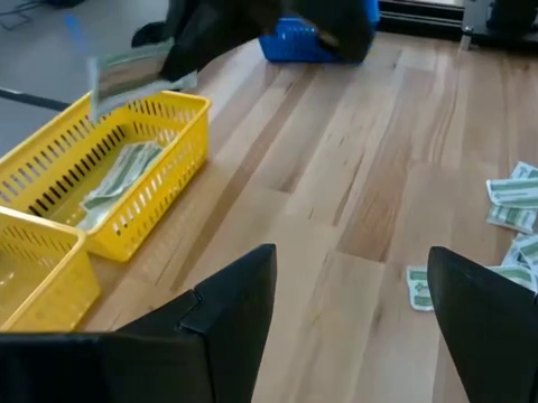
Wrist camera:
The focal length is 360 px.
[request] What's the distance between the gripper's fingertips and the green-white strip packet @ (516, 218) (centimetres)? No need to be exact.
[reply] 23 cm
[request] What's the distance between the gripper's fingertips and the blue bin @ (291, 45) (centimetres)? No need to be exact.
[reply] 40 cm
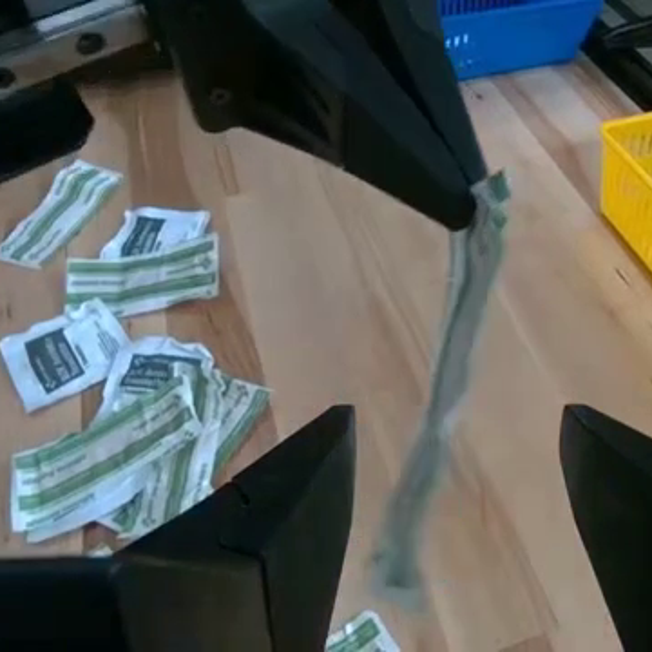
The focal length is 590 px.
[request] What's the distance between the gripper's fingertips and the blue bin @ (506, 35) (centimetres)? No need to be exact.
[reply] 41 cm
[request] What's the distance between the gripper's fingertips and the strip @ (84, 187) (centimetres)? No need to be exact.
[reply] 37 cm
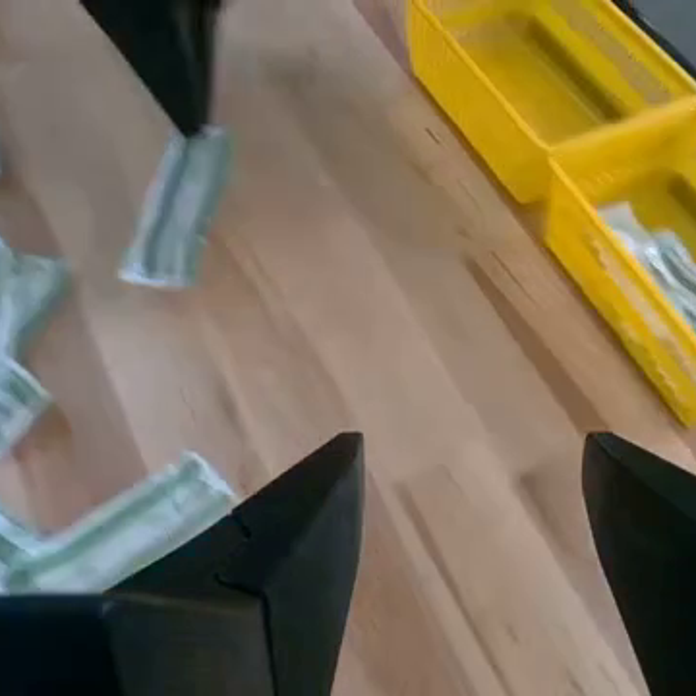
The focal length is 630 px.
[request] What's the distance between the gripper's fingertips and the yellow bin @ (671, 163) (centimetres)? No need to be exact.
[reply] 30 cm
[request] What's the distance between the gripper's fingertips and the strip @ (190, 180) (centimetres)? No need to be exact.
[reply] 28 cm
